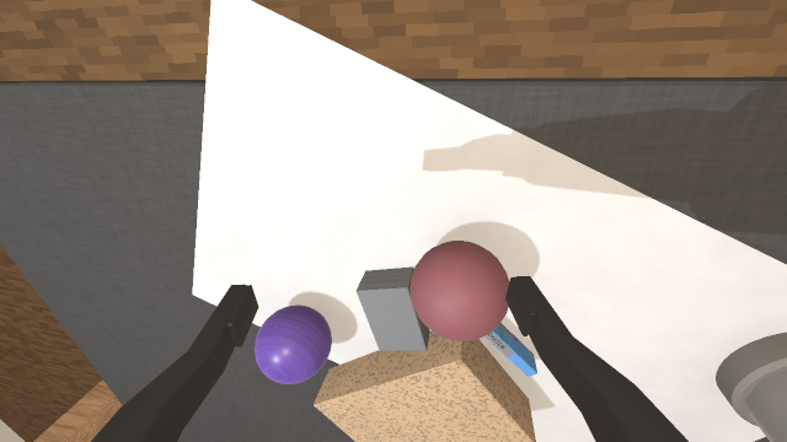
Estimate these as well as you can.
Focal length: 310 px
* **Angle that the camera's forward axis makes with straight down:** 31°
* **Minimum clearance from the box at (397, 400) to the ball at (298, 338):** 35 millimeters
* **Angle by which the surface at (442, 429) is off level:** 0°
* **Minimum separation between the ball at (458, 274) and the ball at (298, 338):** 99 millimeters
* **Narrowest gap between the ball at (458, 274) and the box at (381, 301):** 5 millimeters
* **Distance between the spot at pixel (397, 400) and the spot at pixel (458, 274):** 162 millimeters
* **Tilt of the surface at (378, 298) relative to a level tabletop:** 0°
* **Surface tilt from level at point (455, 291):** 38°
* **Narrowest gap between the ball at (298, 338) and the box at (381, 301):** 43 millimeters
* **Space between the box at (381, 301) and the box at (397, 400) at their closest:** 4 millimeters
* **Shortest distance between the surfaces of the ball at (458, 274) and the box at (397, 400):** 28 millimeters
